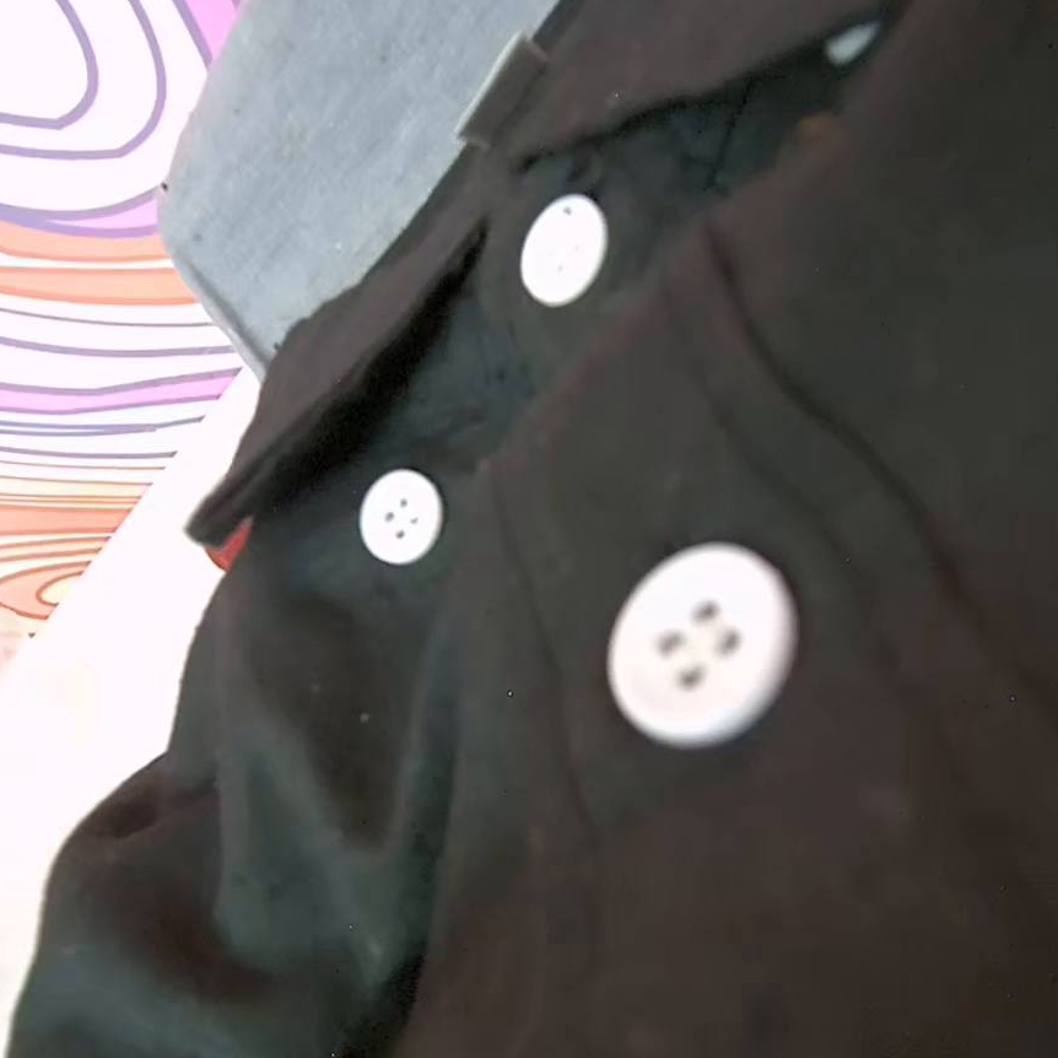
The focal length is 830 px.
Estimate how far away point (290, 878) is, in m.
0.101
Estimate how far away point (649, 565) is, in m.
0.066
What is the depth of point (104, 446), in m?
0.464
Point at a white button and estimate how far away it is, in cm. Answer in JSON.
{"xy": [702, 642], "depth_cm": 6.1}
